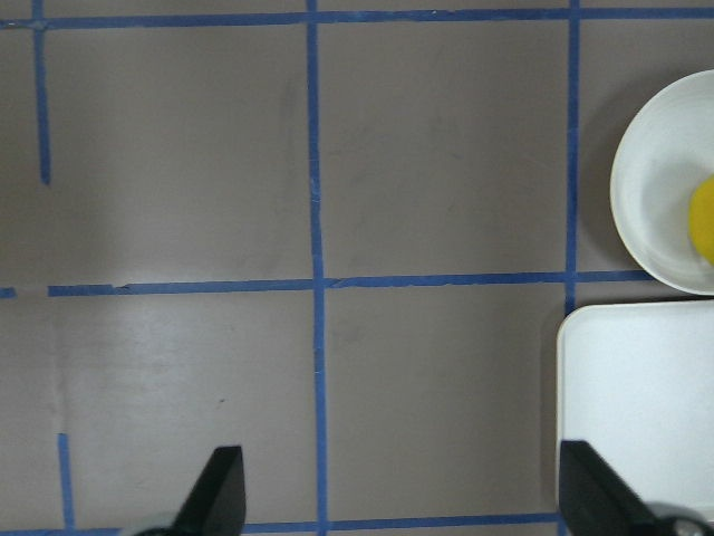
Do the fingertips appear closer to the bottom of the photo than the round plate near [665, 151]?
Yes.
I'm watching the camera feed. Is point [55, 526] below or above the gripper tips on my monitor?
Below.
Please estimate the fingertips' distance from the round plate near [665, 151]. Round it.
0.45 meters.
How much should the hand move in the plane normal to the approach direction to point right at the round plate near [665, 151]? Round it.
Right 0.27 meters / up 0.13 meters.
